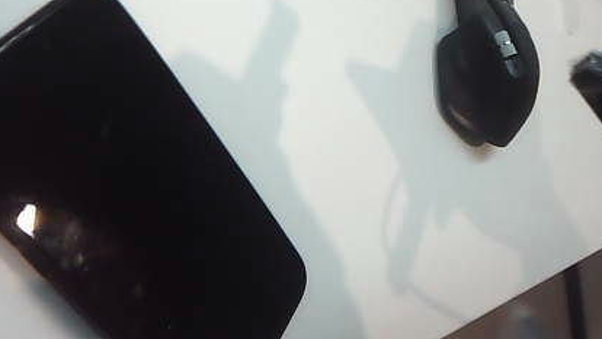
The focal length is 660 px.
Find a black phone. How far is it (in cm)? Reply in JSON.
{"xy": [70, 134], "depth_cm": 21.5}
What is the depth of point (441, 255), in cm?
39.8
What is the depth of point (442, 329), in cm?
38.9
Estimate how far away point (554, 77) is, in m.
0.568
